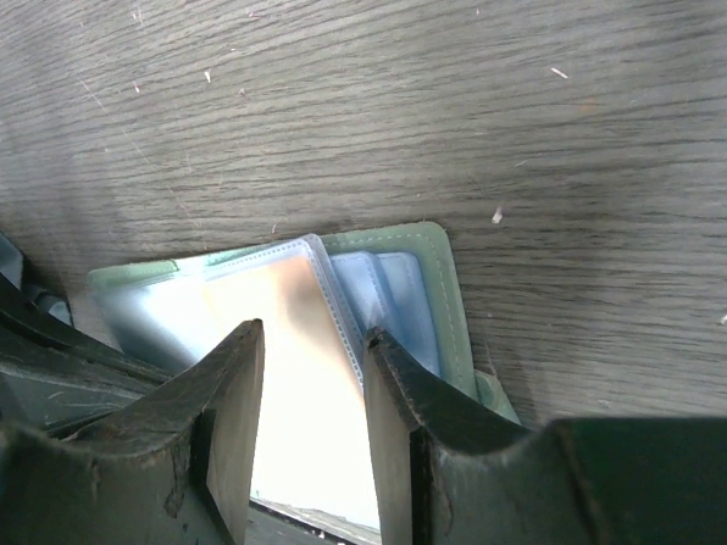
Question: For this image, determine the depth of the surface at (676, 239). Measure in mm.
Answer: Somewhere near 109 mm.

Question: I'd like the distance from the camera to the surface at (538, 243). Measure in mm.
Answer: Its depth is about 123 mm.

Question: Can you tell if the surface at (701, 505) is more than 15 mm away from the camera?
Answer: yep

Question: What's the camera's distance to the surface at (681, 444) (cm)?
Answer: 3.5 cm, roughly.

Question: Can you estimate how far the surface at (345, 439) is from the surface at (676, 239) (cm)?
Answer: roughly 11.0 cm

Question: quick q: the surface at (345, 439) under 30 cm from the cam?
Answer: yep

